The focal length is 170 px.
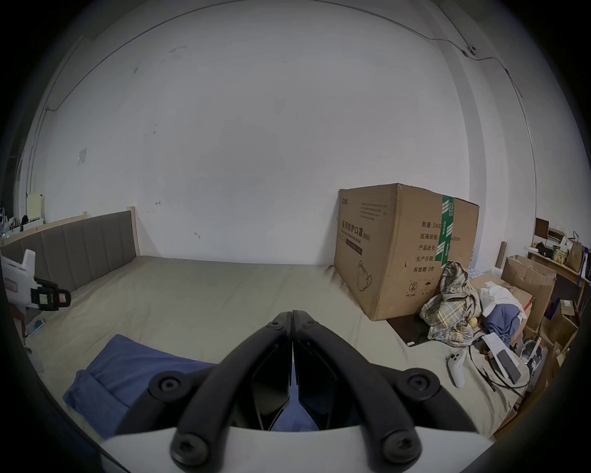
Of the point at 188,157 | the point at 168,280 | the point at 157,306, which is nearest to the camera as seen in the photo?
the point at 157,306

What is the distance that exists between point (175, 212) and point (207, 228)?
0.28 metres

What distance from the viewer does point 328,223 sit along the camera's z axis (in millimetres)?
1082

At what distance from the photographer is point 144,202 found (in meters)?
0.98

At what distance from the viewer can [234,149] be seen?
955 millimetres

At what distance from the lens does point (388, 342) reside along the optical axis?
0.45m

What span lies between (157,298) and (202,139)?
967 millimetres

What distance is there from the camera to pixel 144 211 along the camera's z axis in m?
1.00

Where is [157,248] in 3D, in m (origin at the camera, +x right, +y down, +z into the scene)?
(-1.054, 0.086, 1.064)

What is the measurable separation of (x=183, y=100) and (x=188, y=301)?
1331 millimetres

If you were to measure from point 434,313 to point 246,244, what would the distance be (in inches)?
41.66

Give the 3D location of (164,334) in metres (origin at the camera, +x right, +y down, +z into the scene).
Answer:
(-0.424, 0.315, 0.401)

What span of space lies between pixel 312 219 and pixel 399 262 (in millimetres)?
632

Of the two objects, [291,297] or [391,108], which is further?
[391,108]

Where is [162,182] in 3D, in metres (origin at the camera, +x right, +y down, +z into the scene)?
(-0.946, -0.389, 0.965)

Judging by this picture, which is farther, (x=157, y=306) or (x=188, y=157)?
(x=188, y=157)

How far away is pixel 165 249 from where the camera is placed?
1.07 m

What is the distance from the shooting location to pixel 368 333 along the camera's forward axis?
50.5cm

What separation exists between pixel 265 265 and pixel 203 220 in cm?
50.1

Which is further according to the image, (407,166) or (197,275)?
(407,166)

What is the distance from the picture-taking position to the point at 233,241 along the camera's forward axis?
3.546 feet

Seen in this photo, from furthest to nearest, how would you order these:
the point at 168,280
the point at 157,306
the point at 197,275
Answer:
the point at 197,275
the point at 168,280
the point at 157,306

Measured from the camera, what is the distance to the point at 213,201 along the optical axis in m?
1.02
